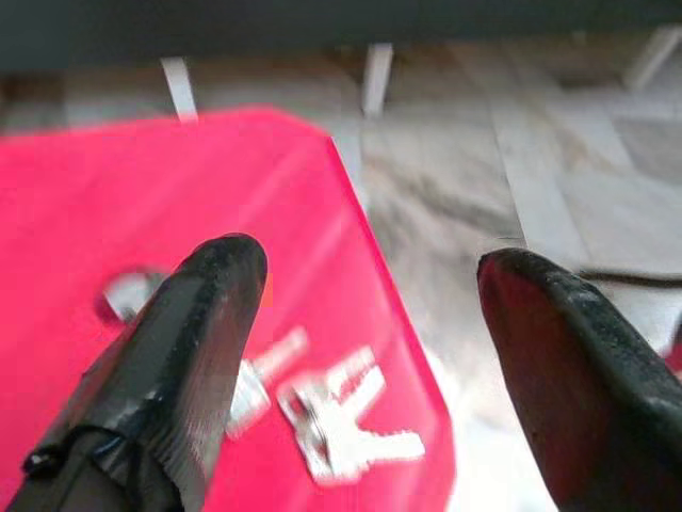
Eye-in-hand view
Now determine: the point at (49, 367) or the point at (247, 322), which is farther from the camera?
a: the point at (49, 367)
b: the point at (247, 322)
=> a
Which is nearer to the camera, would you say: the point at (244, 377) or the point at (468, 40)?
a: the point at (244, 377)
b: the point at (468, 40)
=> a
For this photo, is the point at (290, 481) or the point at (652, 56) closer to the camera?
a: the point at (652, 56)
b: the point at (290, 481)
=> b
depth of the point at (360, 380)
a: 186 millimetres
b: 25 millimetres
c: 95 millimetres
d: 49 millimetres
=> a
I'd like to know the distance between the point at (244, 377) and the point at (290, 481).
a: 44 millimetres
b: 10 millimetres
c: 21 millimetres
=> a
